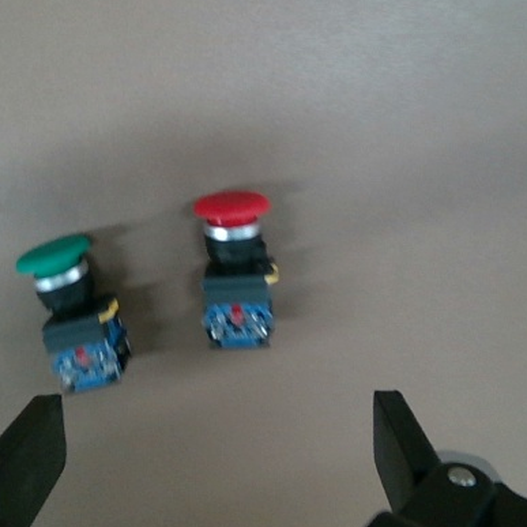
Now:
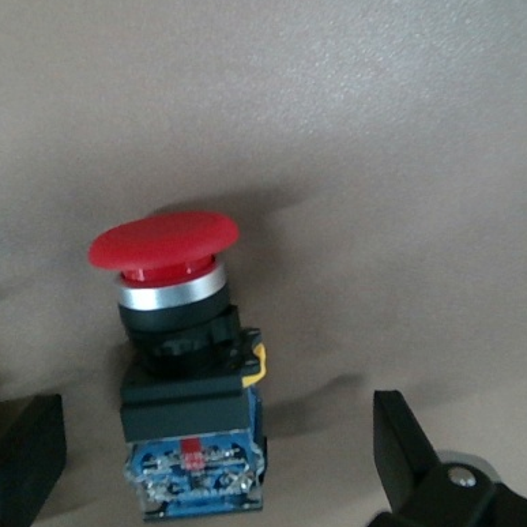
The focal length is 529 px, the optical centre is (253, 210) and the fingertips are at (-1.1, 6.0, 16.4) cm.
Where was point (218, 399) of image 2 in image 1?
[252, 288]
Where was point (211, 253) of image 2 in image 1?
[255, 215]
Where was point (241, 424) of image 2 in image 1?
[263, 301]
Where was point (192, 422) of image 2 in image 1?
[237, 298]
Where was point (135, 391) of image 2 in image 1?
[208, 280]
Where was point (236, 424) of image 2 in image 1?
[260, 301]
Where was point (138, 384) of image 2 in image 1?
[210, 276]
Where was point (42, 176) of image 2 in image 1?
[155, 146]
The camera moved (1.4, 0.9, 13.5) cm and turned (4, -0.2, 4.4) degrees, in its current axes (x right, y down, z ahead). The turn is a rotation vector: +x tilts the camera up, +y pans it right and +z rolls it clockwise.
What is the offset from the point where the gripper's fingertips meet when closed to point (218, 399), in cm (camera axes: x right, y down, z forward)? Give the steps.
Match in image 1: (252, 288)
Lens distortion: small
Corrected for the turn = (252, 288) rotated by (-4, 0.2, -4.4) degrees = (261, 326)
Parallax in y = 326 - 399 = -73 px
Pixels from centre = 326 - 210 = 116 px
Depth = (focal length * move down - pixels from centre * move ahead) / parallax = (529 * 0.9 - 116 * 13.5) / (-73) = (476.1 - 1566) / (-73) = -1089.9 / (-73) = 14.9 cm
Right of the camera = (x - centre x) * depth / focal length = (218 - 253) * 14.9 / 529 = -1.0 cm
Down from the camera = (y - centre y) * depth / focal length = (399 - 210) * 14.9 / 529 = 5.3 cm
Offset = (right, down, depth) - fingertips = (-1.0, 5.3, 14.9) - (-1.1, 6.0, 16.4) = (0.1, -0.7, -1.5) cm
Between the fingers? yes
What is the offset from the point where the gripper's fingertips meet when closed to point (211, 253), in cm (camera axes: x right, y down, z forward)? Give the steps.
Match in image 1: (255, 215)
Lens distortion: small
Corrected for the turn = (255, 215) rotated by (-4, 0.2, -4.4) degrees = (259, 252)
Parallax in x = 259 - 211 = 48 px
Pixels from centre = 259 - 253 = 6 px
Depth = (focal length * move right - pixels from centre * move ahead) / parallax = (529 * 1.4 - 6 * 13.5) / 48 = (740.6 - 81) / 48 = 659.6 / 48 = 13.7 cm
Right of the camera = (x - centre x) * depth / focal length = (211 - 253) * 13.7 / 529 = -1.1 cm
Down from the camera = (y - centre y) * depth / focal length = (253 - 210) * 13.7 / 529 = 1.1 cm
Offset = (right, down, depth) - fingertips = (-1.1, 1.1, 13.7) - (-1.1, 6.0, 16.4) = (0.0, -4.9, -2.7) cm
Between the fingers? no
